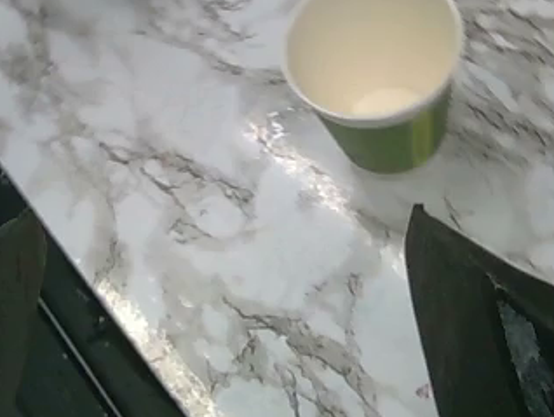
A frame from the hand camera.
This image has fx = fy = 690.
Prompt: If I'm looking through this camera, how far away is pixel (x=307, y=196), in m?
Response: Close to 0.433m.

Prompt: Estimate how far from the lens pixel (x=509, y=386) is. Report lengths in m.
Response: 0.093m from the camera.

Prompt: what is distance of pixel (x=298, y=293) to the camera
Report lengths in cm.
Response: 41.4cm or so.

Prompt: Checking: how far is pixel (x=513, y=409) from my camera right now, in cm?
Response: It's about 9.2cm away.

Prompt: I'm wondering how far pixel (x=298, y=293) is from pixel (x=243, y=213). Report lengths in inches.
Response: approx 2.5in

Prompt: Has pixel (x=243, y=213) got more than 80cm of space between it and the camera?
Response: no

